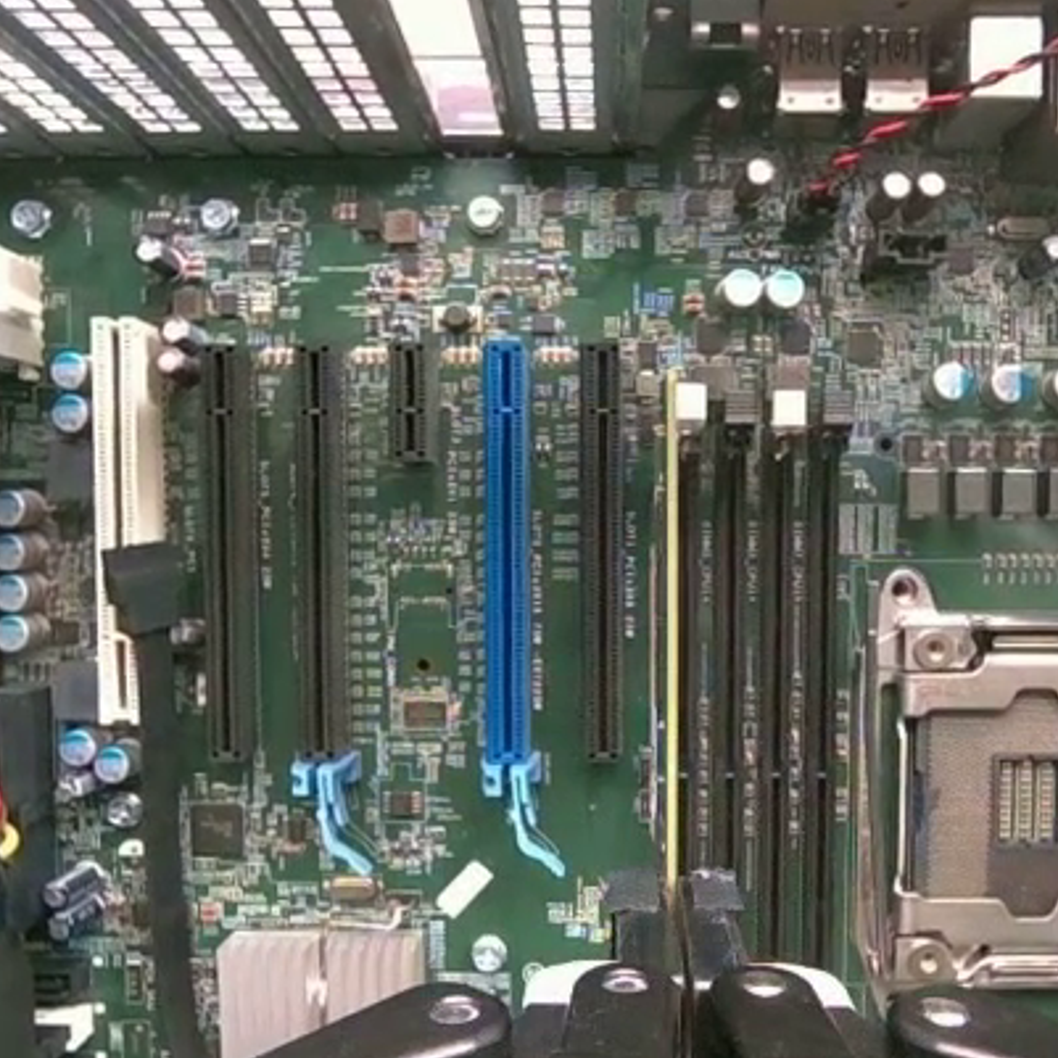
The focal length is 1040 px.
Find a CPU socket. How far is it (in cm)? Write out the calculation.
Pixel: (1027, 740)
Endpoints: (1028, 616), (1028, 988)
Size in the image = 988 − 616 = 372 px
True size ≈ 8.4 cm
Distance = focal length × true size / size in the image = 1040 × 8.4 / 372 = 23.5 cm
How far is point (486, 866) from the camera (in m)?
0.24
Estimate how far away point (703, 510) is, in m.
0.23
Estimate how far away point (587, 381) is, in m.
0.22
